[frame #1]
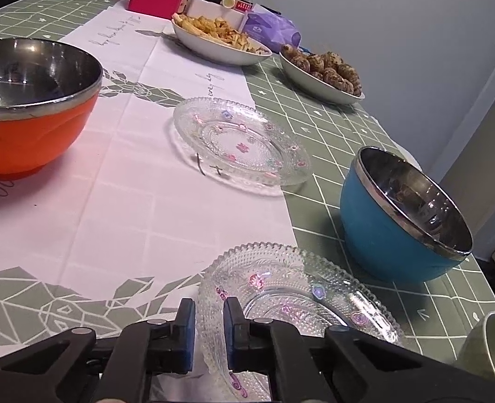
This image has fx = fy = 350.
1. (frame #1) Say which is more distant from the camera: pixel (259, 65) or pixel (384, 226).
Out of pixel (259, 65) and pixel (384, 226), the one further from the camera is pixel (259, 65).
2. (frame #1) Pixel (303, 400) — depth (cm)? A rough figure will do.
The distance from the camera to pixel (303, 400) is 6 centimeters.
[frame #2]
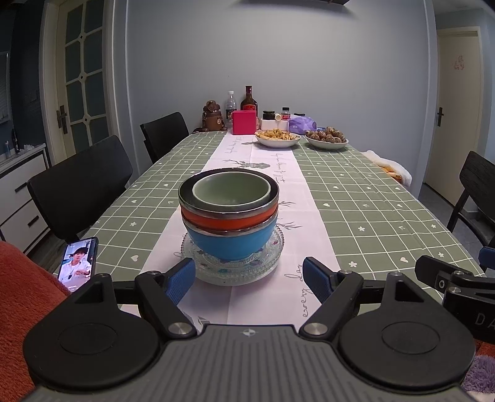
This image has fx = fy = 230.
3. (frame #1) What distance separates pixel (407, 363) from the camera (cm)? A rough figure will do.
Measured from the camera, pixel (407, 363) is 7 centimeters away.
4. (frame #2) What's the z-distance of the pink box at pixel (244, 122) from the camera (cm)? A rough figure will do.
The pink box at pixel (244, 122) lies at roughly 110 centimeters from the camera.
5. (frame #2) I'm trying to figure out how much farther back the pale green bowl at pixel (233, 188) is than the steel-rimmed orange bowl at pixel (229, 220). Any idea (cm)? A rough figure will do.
The additional distance from the camera to the pale green bowl at pixel (233, 188), beyond the steel-rimmed orange bowl at pixel (229, 220), is 7 centimeters.
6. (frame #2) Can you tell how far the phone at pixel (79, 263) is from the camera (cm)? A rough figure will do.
The z-distance from the camera to the phone at pixel (79, 263) is 31 centimeters.
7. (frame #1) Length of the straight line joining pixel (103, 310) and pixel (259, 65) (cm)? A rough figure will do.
The distance of pixel (103, 310) from pixel (259, 65) is about 61 centimeters.
